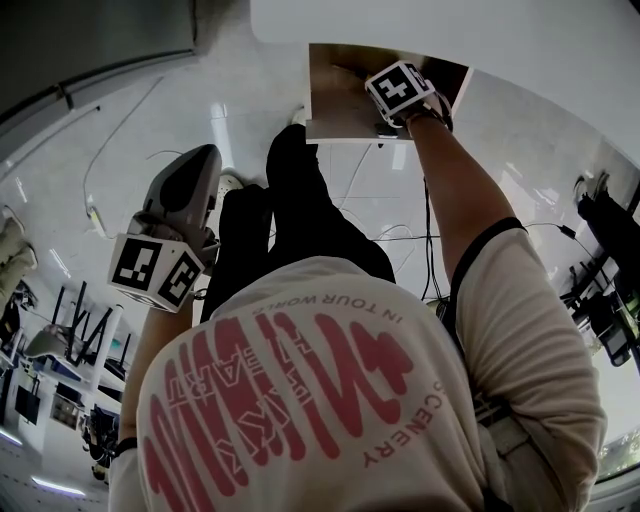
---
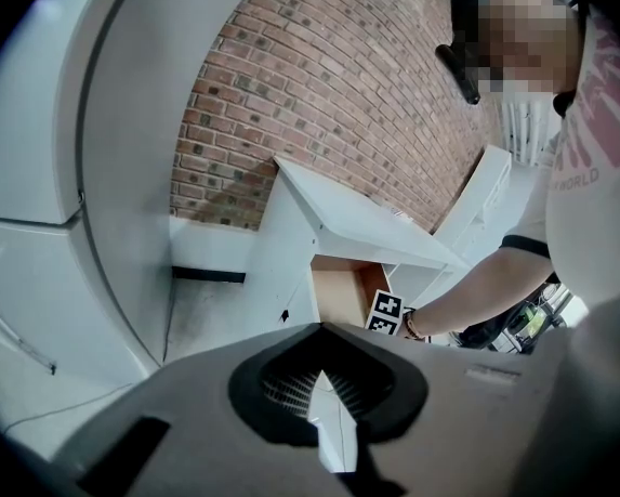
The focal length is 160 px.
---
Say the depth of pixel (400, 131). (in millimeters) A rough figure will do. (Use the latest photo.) It's about 753 mm away.
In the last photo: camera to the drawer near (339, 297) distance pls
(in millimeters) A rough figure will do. Roughly 490 mm from the viewpoint.
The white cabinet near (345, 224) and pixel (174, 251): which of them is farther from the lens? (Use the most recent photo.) Pixel (174, 251).
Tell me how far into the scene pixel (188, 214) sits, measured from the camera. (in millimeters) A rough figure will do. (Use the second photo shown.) I'd say 662 mm.
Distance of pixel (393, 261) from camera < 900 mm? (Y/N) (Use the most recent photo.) Y.
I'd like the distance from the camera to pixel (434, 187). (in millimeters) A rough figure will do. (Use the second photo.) That's 1152 mm.
